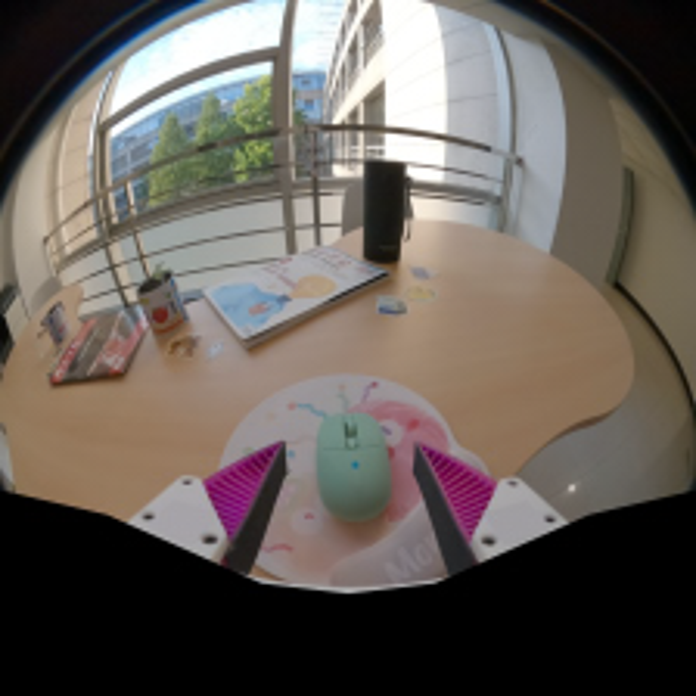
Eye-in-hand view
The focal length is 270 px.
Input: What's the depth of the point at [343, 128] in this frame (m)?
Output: 1.143
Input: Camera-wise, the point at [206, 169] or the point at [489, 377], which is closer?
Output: point at [489, 377]
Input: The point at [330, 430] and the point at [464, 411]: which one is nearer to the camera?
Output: point at [330, 430]
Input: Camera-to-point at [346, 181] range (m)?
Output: 1.422
